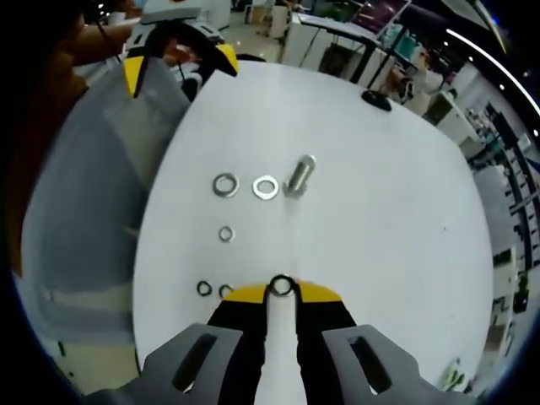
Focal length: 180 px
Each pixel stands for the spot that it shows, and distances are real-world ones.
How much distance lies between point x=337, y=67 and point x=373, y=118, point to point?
~246.2 centimetres
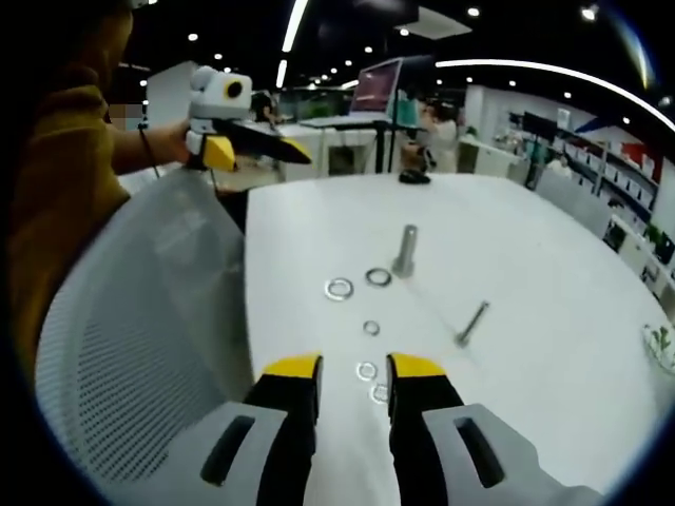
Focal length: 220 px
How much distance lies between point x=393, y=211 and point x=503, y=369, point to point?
~36.2 centimetres
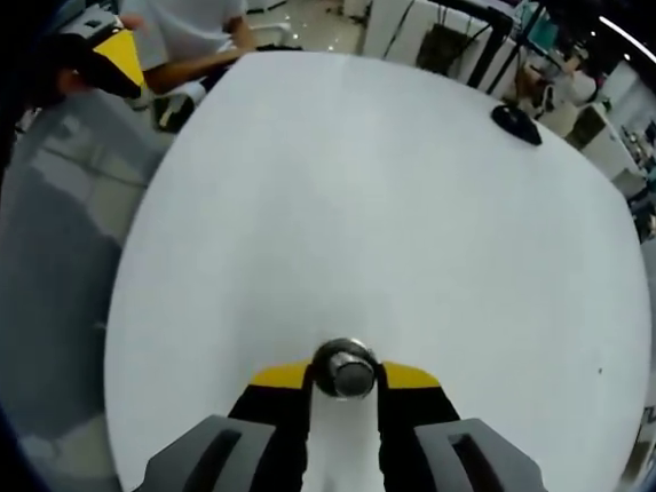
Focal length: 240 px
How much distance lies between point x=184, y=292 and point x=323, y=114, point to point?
~22.2 centimetres
